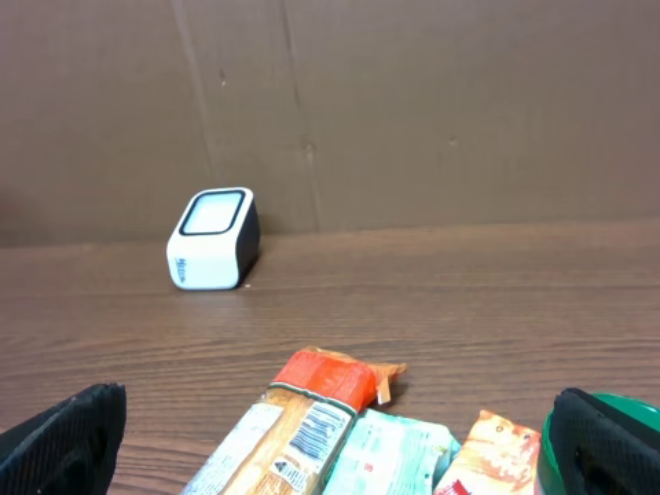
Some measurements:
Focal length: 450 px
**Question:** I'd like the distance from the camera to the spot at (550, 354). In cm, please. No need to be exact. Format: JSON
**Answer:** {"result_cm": 36}

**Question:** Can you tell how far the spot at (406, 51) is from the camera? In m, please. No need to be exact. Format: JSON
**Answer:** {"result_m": 0.53}

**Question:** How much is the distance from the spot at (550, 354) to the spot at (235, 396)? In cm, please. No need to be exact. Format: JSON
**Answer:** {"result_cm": 26}

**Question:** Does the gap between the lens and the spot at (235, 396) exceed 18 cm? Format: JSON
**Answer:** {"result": true}

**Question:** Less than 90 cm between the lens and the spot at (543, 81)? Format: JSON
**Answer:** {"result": true}

